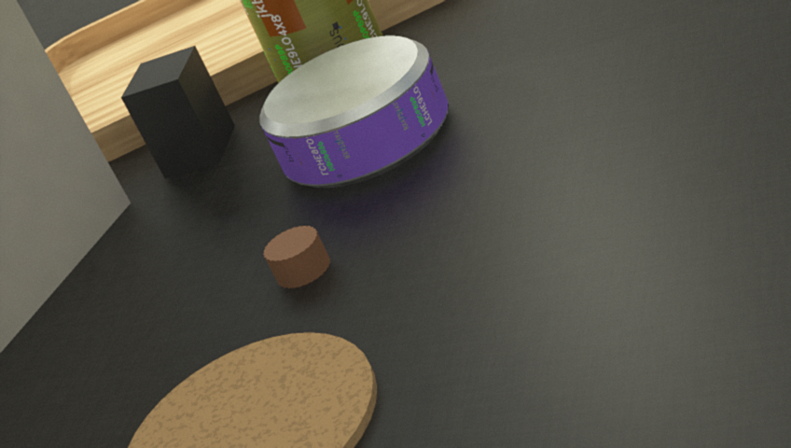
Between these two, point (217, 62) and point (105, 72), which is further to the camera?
point (105, 72)

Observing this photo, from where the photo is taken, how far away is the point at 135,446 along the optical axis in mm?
475

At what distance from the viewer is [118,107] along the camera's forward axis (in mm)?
782

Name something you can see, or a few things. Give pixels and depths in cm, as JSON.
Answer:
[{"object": "can", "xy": [354, 112], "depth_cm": 57.3}, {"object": "cap", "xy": [297, 257], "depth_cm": 52.8}]

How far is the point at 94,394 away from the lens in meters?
0.525

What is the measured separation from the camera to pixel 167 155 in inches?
26.34

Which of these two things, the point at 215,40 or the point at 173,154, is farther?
the point at 215,40

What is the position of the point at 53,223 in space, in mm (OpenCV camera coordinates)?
(-162, 0, 620)

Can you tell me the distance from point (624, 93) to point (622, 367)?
18.4 cm

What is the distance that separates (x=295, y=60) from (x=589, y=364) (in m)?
0.297

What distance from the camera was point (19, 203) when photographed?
0.602 metres

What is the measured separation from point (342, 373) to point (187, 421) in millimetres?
61

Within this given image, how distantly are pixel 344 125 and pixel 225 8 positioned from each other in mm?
321

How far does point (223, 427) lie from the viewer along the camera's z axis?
18.29 inches

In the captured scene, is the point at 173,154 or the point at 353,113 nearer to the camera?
the point at 353,113

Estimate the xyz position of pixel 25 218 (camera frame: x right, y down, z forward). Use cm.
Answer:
(-17.1, -0.2, 60.5)

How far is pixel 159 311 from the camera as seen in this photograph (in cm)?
56.2

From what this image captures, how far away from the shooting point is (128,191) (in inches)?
26.80
